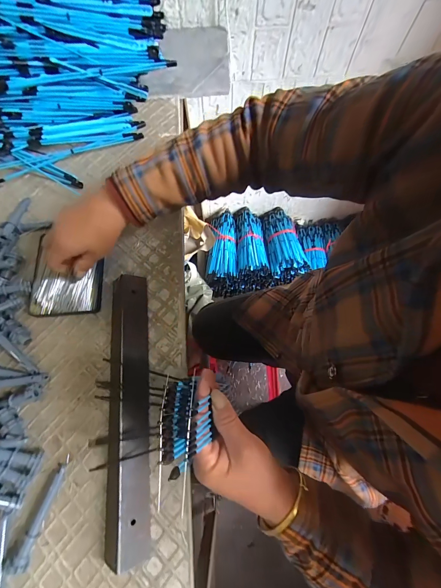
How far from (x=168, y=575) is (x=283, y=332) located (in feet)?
1.223

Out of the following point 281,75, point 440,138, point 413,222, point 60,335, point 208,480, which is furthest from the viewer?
point 281,75

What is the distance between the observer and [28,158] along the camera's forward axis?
0.441 meters

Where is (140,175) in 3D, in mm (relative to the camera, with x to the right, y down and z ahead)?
(-90, -133, 296)

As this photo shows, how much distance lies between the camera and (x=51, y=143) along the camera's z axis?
44.0 centimetres

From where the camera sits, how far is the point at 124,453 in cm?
28.7

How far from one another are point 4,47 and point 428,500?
70.4 centimetres

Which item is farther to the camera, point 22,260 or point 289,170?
point 22,260

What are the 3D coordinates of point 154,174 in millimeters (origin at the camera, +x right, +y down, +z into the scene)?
(-74, -134, 296)

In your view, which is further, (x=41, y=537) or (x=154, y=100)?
(x=154, y=100)

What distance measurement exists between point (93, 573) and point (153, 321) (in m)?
0.271

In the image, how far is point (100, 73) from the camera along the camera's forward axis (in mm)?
407

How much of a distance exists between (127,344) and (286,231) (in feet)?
2.755

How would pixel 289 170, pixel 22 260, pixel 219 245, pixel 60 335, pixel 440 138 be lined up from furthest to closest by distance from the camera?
pixel 219 245
pixel 22 260
pixel 60 335
pixel 289 170
pixel 440 138

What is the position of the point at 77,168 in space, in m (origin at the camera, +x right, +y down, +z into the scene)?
(-0.243, -0.214, 0.449)

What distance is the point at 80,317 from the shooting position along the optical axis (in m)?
0.364

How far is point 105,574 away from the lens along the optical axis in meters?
0.274

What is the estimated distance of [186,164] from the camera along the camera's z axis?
0.971 feet

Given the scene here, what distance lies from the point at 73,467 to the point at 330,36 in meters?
0.881

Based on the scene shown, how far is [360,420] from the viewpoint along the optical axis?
230mm

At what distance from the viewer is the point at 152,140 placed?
18.01 inches

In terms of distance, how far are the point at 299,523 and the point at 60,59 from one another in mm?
659

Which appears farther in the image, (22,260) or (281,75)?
(281,75)
